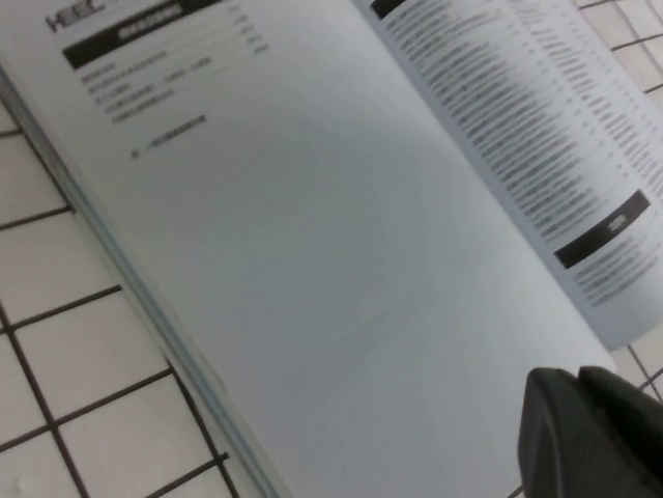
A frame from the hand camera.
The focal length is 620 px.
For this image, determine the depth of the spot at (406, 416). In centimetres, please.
Approx. 30.5 cm.
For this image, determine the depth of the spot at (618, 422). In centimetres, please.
Approx. 9.2 cm.
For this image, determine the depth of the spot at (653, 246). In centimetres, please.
Approx. 41.1 cm.
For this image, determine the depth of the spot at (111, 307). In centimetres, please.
Approx. 27.7 cm.
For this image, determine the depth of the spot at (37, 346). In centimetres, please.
Approx. 25.9 cm.
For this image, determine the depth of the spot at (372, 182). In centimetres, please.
Approx. 35.4 cm.
